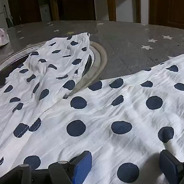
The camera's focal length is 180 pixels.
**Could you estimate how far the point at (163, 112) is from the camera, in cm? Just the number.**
19.3

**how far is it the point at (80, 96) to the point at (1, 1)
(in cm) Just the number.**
394.8

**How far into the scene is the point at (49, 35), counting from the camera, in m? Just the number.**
0.547

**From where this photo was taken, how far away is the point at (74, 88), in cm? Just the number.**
28.2

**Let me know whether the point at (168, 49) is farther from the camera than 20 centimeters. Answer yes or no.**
Yes.

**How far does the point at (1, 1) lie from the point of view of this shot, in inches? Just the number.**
119.2

